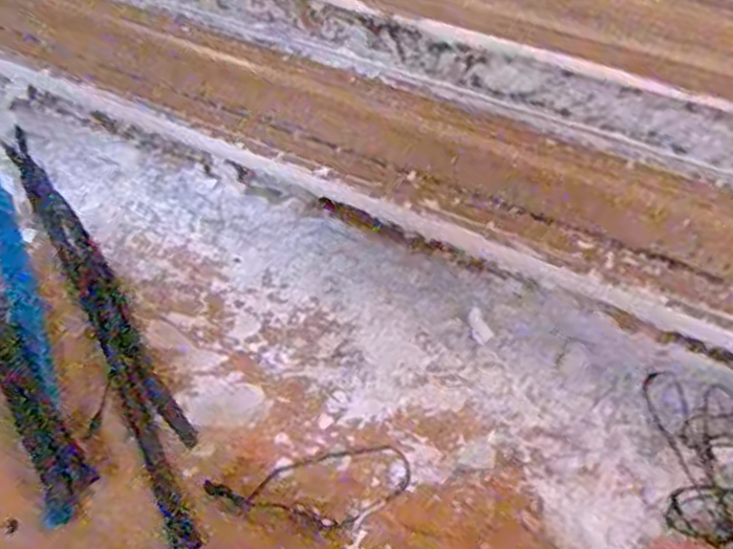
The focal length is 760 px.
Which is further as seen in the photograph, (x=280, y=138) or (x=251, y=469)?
(x=280, y=138)

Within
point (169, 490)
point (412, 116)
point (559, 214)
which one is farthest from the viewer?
point (412, 116)

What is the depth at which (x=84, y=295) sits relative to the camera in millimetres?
479

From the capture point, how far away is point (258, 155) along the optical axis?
50.0 cm

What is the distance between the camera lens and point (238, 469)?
407 mm

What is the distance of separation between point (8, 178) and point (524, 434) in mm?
398

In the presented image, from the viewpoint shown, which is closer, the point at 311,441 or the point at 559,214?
the point at 311,441

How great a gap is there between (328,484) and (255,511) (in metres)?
0.041

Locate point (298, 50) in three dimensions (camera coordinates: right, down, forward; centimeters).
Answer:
(-5.1, -16.7, 56.4)

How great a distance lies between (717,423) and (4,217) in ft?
1.544

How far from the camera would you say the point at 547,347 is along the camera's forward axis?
461mm

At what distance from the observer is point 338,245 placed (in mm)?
506

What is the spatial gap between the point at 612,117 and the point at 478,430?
26.9cm

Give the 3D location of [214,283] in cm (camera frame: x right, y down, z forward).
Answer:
(-9.9, 0.6, 49.0)

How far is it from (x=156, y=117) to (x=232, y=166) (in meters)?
0.067

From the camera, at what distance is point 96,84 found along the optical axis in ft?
1.770

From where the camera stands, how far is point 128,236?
0.514 m

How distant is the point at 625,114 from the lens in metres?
0.561

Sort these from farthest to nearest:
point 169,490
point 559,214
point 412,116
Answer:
point 412,116, point 559,214, point 169,490

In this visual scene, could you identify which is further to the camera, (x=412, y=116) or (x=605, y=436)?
(x=412, y=116)

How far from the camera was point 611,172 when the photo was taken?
0.488 metres

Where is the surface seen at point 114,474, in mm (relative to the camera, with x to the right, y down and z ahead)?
(-137, 109, 404)

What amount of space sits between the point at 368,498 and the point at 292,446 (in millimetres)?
50
